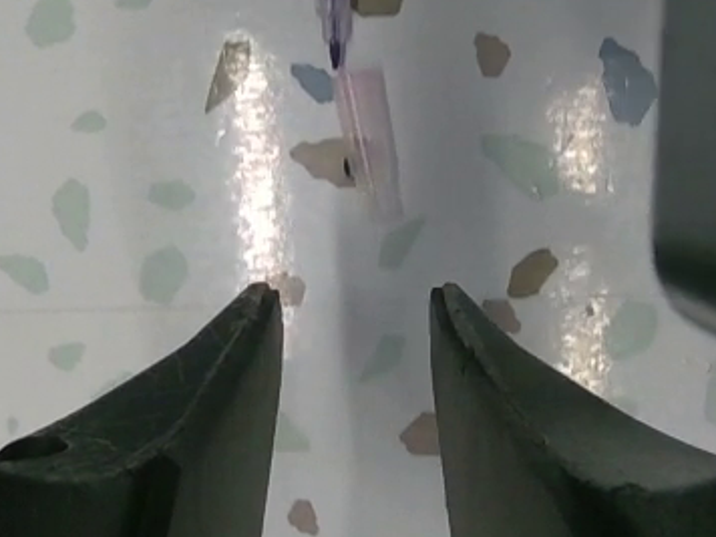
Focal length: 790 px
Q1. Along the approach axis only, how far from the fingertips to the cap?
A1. 4.9 centimetres.

